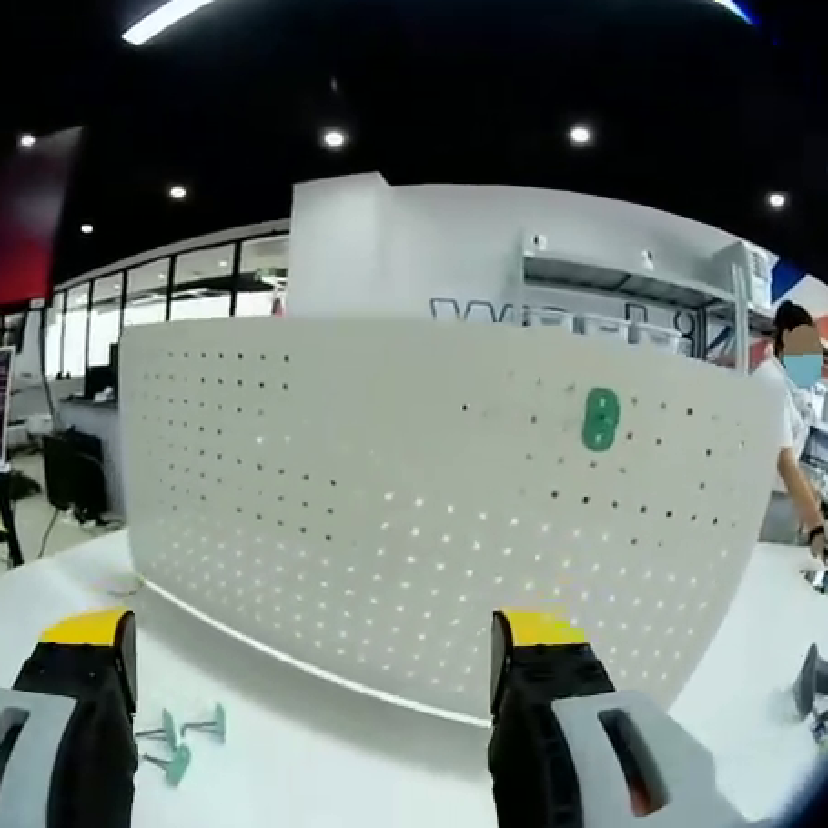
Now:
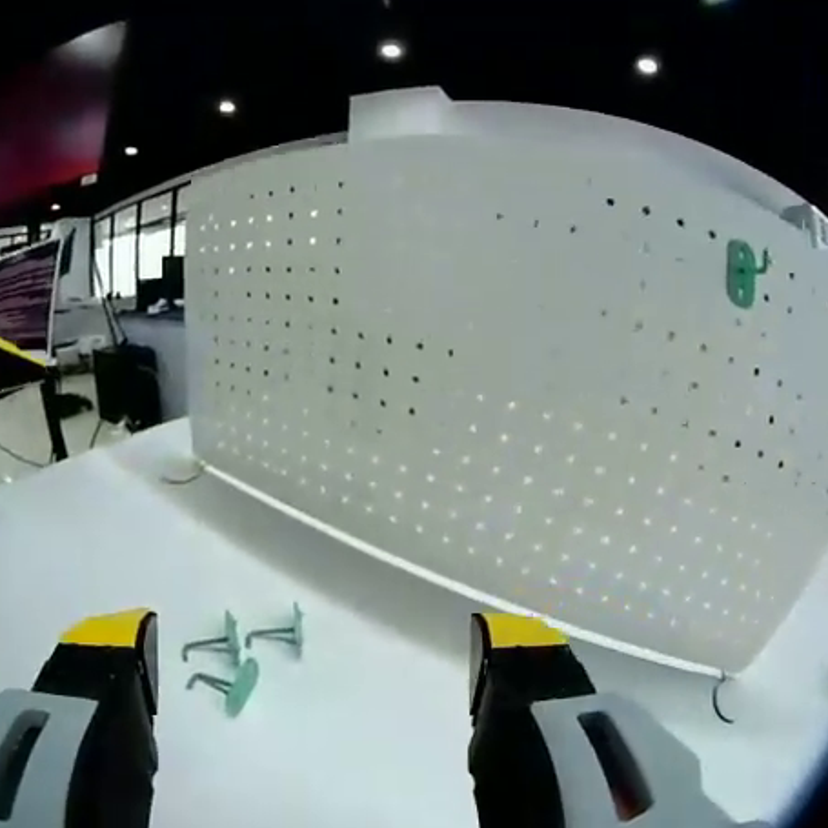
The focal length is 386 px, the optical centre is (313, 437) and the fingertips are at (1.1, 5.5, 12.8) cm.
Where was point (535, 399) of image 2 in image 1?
[436, 525]
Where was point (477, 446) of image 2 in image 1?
[387, 566]
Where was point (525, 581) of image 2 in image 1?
[440, 671]
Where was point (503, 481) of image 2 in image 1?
[412, 593]
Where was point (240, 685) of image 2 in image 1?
[176, 764]
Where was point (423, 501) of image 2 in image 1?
[343, 611]
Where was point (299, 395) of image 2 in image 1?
[228, 522]
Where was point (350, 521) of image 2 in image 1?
[278, 628]
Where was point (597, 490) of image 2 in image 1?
[498, 595]
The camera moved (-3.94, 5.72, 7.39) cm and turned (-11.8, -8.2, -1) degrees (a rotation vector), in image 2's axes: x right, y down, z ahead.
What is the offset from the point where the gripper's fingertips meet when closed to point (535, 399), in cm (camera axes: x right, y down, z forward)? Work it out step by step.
Match in image 1: (436, 525)
Lens distortion: too large to triangulate
Estimated depth ≈ 23.1 cm
Right of the camera ≈ 15.2 cm
Down from the camera ≈ -2.6 cm
Offset = (right, down, depth) − fingertips = (15.2, -2.6, 23.1) − (1.1, 5.5, 12.8) = (14.1, -8.1, 10.3) cm
Between the fingers? no
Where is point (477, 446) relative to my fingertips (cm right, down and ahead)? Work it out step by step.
Match in image 1: (387, 566)
Lens distortion: too large to triangulate
Estimated depth ≈ 26.8 cm
Right of the camera ≈ 12.2 cm
Down from the camera ≈ 0.7 cm
Offset = (right, down, depth) − fingertips = (12.2, 0.7, 26.8) − (1.1, 5.5, 12.8) = (11.1, -4.8, 14.0) cm
Between the fingers? no
